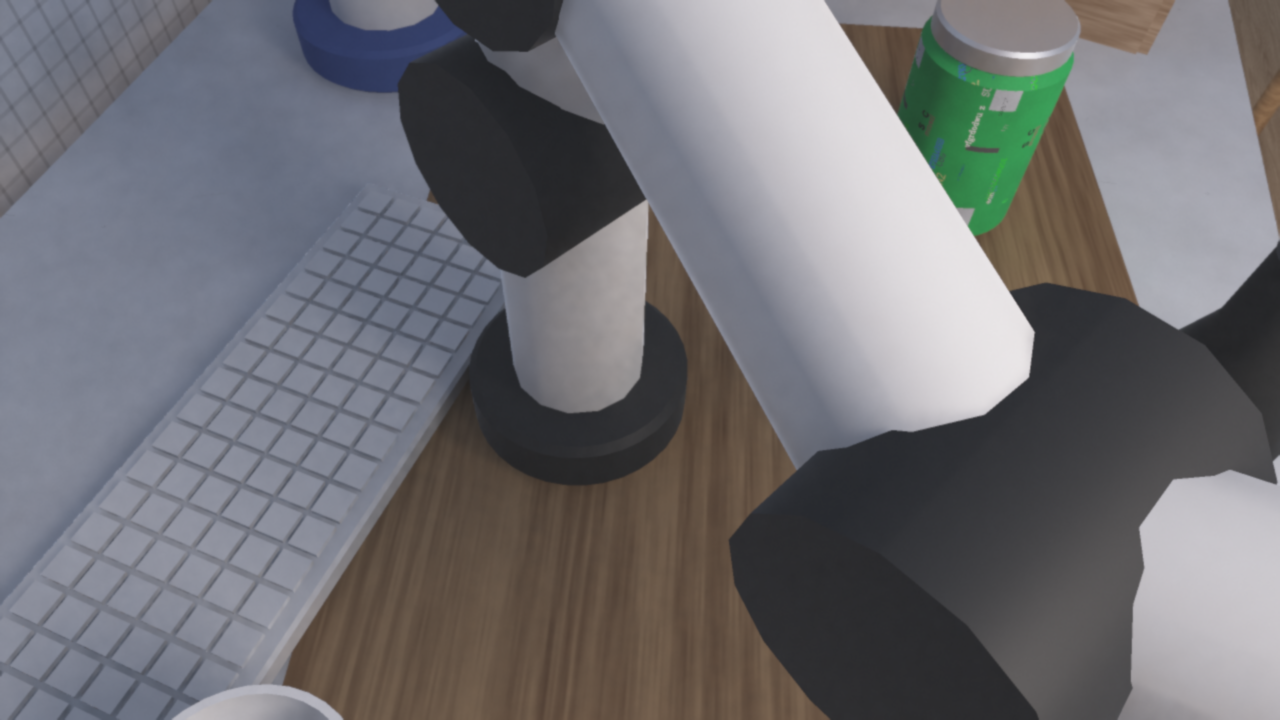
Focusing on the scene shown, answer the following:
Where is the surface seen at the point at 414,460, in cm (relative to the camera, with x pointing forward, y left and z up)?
(48.8, 11.8, -5.2)

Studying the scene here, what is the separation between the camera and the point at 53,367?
20.64 inches

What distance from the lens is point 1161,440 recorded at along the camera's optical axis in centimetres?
19.9

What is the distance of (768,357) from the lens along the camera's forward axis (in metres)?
0.225

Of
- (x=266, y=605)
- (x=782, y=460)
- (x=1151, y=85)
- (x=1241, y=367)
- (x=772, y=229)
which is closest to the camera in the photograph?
(x=772, y=229)

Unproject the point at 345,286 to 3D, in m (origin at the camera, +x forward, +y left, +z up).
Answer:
(0.546, 0.172, 0.043)

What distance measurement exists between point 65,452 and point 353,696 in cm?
21.4

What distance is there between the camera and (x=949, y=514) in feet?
0.605

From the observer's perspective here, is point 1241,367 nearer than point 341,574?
Yes

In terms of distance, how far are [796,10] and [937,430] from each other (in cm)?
10.7

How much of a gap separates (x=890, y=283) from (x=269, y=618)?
0.335m

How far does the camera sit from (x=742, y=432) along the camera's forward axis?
1.664 feet

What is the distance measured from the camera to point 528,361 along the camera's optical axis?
45.1 centimetres

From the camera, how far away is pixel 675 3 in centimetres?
22.8

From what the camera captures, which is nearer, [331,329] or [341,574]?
[341,574]

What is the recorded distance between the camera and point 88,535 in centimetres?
44.4

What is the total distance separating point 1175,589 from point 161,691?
1.290 feet
